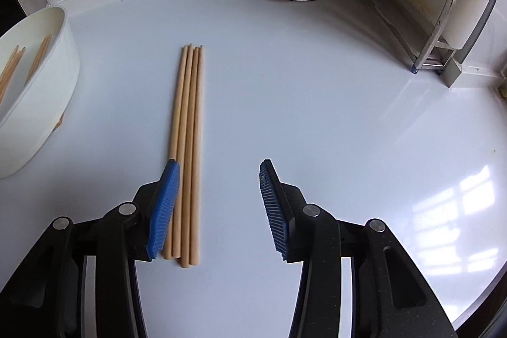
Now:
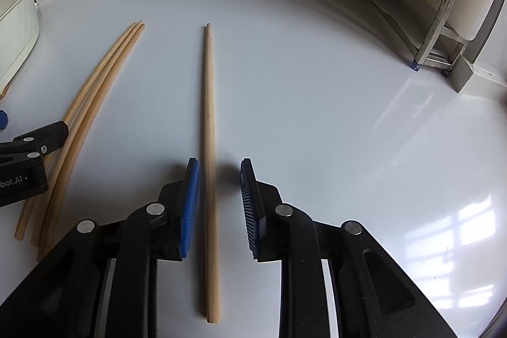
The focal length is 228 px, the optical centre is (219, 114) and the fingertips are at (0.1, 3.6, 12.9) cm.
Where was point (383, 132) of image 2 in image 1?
[389, 127]
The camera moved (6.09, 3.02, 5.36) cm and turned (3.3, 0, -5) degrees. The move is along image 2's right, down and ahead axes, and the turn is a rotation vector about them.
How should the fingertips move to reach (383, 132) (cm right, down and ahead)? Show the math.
Match in image 1: (389, 127)
Lens distortion: too large to triangulate
Depth ≈ 14.2 cm
Right of the camera ≈ 12.7 cm
Down from the camera ≈ 1.4 cm
Offset = (right, down, depth) − fingertips = (12.7, 1.4, 14.2) − (0.1, 3.6, 12.9) = (12.6, -2.2, 1.3) cm
Would the fingertips close on that exact spot? no
